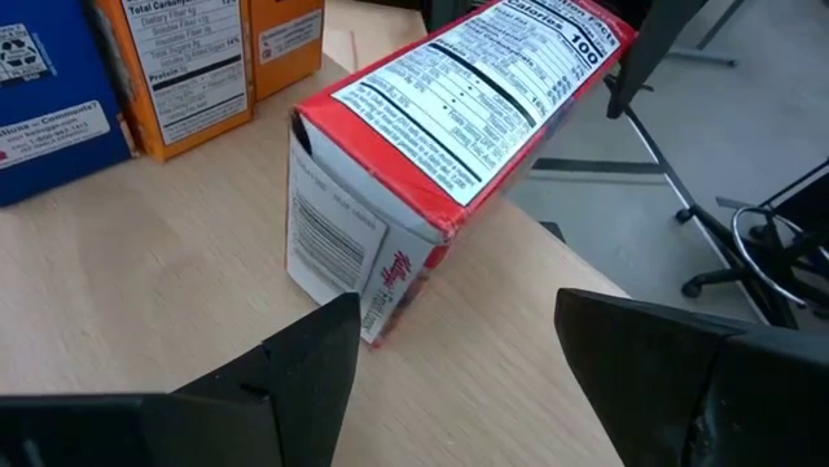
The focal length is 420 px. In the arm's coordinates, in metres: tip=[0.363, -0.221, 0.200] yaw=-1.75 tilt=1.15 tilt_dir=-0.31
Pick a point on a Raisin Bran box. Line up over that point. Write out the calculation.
Raisin Bran box: pixel (416, 135)
Where the gripper would land: (407, 394)
Gap right in the image ~ -0.021 m, ignoring height (the point only appears right of the landing spot because of the viewpoint)
Gap up in the image ~ 0.015 m
Image right, in the arm's axes = (cos(yaw), sin(yaw)) = (cos(-1.75), sin(-1.75)) = (-0.178, -0.984)
Image up, in the arm's axes = (-sin(yaw), cos(yaw)) = (0.984, -0.178)
Move = gap right * image right + gap up * image up = -0.021 * (-0.178, -0.984) + 0.015 * (0.984, -0.178) = (0.018, 0.018) m
Target = tip + move = (0.363, -0.221) + (0.018, 0.018) = (0.381, -0.203) m
Distance to move = sqrt(0.018**2 + 0.018**2) = 0.025 m
Already lined up (within 0.02 m)? 0.025 >= 0.02, so no
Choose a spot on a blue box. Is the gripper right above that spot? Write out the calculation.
Blue box: pixel (65, 138)
Where the gripper would land: (407, 394)
Gap right in the image ~ -0.123 m
Gap up in the image ~ 0.053 m
Image right, in the arm's axes = (cos(yaw), sin(yaw)) = (cos(-1.75), sin(-1.75)) = (-0.178, -0.984)
Image up, in the arm's axes = (-sin(yaw), cos(yaw)) = (0.984, -0.178)
Move = gap right * image right + gap up * image up = -0.123 * (-0.178, -0.984) + 0.053 * (0.984, -0.178) = (0.074, 0.112) m
Target = tip + move = (0.363, -0.221) + (0.074, 0.112) = (0.437, -0.109) m
Distance to move = sqrt(0.074**2 + 0.112**2) = 0.134 m
Lined up (within 0.02 m)? 0.134 >= 0.02, so no
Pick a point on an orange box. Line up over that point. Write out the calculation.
Orange box: pixel (176, 40)
Where the gripper would land: (407, 394)
Gap right in the image ~ -0.096 m
Gap up in the image ~ 0.077 m
Image right, in the arm's axes = (cos(yaw), sin(yaw)) = (cos(-1.75), sin(-1.75)) = (-0.178, -0.984)
Image up, in the arm's axes = (-sin(yaw), cos(yaw)) = (0.984, -0.178)
Move = gap right * image right + gap up * image up = -0.096 * (-0.178, -0.984) + 0.077 * (0.984, -0.178) = (0.093, 0.081) m
Target = tip + move = (0.363, -0.221) + (0.093, 0.081) = (0.456, -0.140) m
Distance to move = sqrt(0.093**2 + 0.081**2) = 0.123 m
Already lined up (within 0.02 m)? 0.123 >= 0.02, so no
